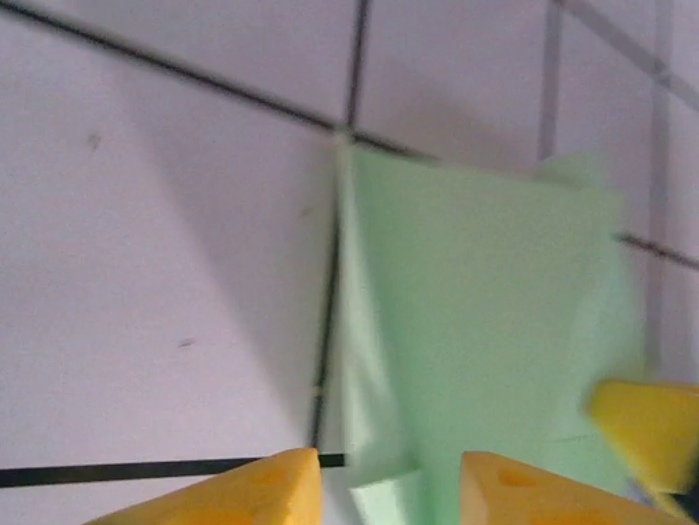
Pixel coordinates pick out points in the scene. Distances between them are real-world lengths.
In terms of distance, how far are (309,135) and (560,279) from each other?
9.5cm

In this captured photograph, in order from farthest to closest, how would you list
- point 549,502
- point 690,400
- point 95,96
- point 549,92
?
1. point 549,92
2. point 690,400
3. point 95,96
4. point 549,502

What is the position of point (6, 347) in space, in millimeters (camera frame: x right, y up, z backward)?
(-73, -18, -119)

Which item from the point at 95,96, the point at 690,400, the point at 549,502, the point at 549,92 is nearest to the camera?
the point at 549,502

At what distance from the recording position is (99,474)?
0.127 meters

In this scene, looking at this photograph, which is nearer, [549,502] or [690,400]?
[549,502]

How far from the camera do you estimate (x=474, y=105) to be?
0.206 meters

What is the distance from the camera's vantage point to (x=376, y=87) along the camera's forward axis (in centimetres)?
18.0

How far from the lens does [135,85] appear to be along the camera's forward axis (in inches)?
5.40

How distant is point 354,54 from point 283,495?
14.2 centimetres

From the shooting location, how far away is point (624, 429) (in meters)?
0.175

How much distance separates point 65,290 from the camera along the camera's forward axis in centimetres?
12.6

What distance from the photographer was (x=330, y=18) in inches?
6.75

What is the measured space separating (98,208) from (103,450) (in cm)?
5.6

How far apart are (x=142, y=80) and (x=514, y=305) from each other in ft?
0.420

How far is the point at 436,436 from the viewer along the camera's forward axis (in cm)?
17.3

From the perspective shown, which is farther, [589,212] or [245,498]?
[589,212]

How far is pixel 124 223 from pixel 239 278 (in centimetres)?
3.2

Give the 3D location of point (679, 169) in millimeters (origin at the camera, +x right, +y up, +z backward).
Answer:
(190, 54, -303)

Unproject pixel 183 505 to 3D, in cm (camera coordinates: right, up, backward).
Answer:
(-2.2, -3.2, -7.2)

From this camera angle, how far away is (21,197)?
0.401 ft

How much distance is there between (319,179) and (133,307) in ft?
0.211

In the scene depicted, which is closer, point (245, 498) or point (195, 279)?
point (245, 498)
